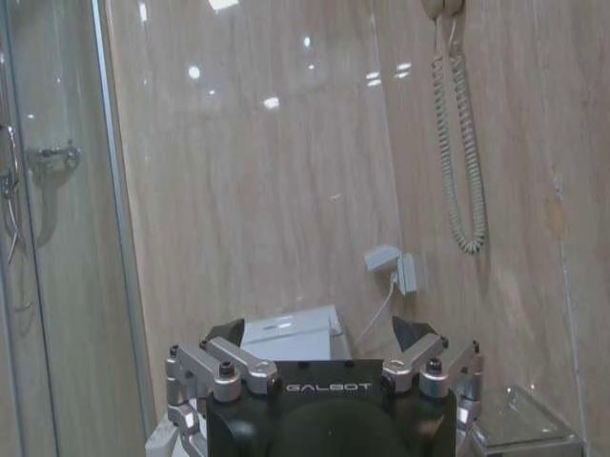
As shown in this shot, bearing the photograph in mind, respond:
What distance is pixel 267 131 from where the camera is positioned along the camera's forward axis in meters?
1.028

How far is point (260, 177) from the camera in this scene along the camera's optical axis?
40.56 inches

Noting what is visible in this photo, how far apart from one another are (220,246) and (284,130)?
0.358 metres

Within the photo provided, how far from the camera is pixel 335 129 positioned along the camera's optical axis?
3.330 ft

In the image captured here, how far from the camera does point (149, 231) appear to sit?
1.038 meters

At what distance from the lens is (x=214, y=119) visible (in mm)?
1035

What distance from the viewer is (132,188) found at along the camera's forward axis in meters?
1.039

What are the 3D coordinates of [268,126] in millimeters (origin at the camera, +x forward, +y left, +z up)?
(1028, 135, 263)

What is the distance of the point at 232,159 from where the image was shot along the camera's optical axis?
1.034m

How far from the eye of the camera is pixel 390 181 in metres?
1.004

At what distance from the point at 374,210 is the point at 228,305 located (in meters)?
0.537

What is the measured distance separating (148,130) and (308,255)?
2.056 feet

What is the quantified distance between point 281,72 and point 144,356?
2.769 feet

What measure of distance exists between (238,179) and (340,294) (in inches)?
17.46

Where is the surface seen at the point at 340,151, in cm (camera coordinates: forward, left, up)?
(101.5, -10.4, 19.6)

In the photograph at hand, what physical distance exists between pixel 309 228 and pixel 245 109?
0.364 meters

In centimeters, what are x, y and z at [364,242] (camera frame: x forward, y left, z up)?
(101.3, -18.1, -2.6)

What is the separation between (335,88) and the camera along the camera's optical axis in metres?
1.014
